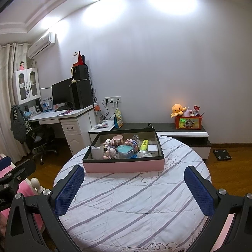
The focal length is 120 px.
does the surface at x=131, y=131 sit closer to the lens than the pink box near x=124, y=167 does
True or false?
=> false
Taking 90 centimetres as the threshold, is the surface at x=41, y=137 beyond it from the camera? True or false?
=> true
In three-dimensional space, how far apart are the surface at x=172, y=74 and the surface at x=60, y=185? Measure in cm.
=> 157.1
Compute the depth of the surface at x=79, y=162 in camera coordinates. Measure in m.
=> 0.463
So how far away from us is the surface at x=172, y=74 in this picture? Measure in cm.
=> 133.5
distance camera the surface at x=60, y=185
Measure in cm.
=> 7.3
